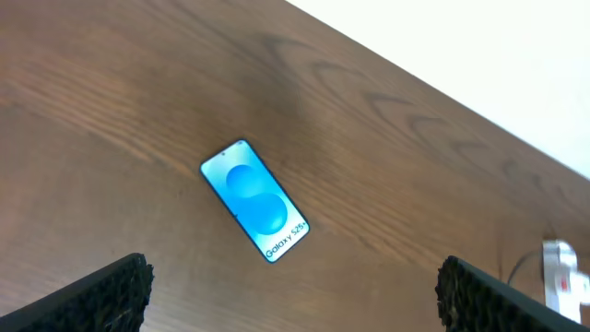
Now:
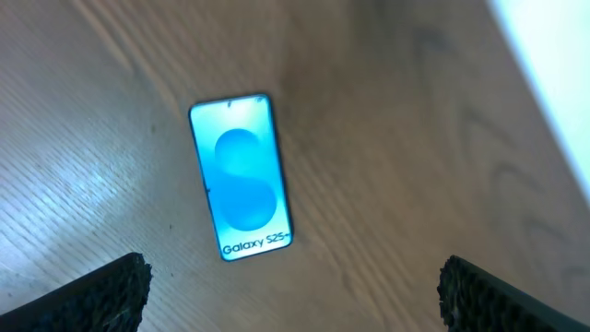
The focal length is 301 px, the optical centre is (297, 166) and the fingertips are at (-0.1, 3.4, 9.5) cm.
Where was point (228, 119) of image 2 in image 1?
[226, 162]
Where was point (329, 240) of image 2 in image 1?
[334, 217]
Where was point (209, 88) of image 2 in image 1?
[204, 150]
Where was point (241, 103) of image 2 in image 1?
[230, 150]
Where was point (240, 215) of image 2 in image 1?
[265, 223]
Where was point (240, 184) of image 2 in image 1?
[255, 202]
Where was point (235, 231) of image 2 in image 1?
[267, 236]
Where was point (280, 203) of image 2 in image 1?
[288, 203]
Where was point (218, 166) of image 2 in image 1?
[235, 195]
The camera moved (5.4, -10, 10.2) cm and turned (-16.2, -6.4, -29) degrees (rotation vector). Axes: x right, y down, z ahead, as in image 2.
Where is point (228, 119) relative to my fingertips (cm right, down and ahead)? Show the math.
Match in image 1: (226, 162)
Lens distortion: small
Without the rotation = (226, 162) rotated by (16.2, 6.4, 29) degrees = (289, 51)
Parallax in y = 51 − 119 = -68 px
Pixels from centre = 51 − 166 = -115 px
Depth = (focal length × move down − pixels from centre × move ahead) / parallax = (301 × (-10) − (-115) × 10.2) / (-68) = (-3010 − (-1173)) / (-68) = -1837 / (-68) = 27.0 cm
Right of the camera = (x − centre x) × depth / focal length = (228 − 297) × 27.0 / 301 = -6.2 cm
Down from the camera = (y − centre y) × depth / focal length = (119 − 166) × 27.0 / 301 = -4.2 cm
From the fingertips = (right, down, depth) − fingertips = (-6.2, -4.2, 27.0) − (-0.1, 3.4, 9.5) = (-6.1, -7.6, 17.5) cm
If I closed now, would that point be between the fingertips? no
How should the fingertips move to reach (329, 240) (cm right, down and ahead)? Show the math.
Match in image 1: (334, 217)
Lens distortion: small
Without the rotation = (334, 217) rotated by (16.2, 6.4, 29) degrees = (358, 155)
Parallax in y = 155 − 240 = -85 px
Pixels from centre = 155 − 166 = -11 px
Depth = (focal length × move down − pixels from centre × move ahead) / parallax = (301 × (-10) − (-11) × 10.2) / (-85) = (-3010 − (-112.2)) / (-85) = -2897.8 / (-85) = 34.1 cm
Right of the camera = (x − centre x) × depth / focal length = (329 − 297) × 34.1 / 301 = 3.6 cm
Down from the camera = (y − centre y) × depth / focal length = (240 − 166) × 34.1 / 301 = 8.4 cm
From the fingertips = (right, down, depth) − fingertips = (3.6, 8.4, 34.1) − (-0.1, 3.4, 9.5) = (3.7, 5.0, 24.6) cm
If I closed now, would that point be between the fingertips? no
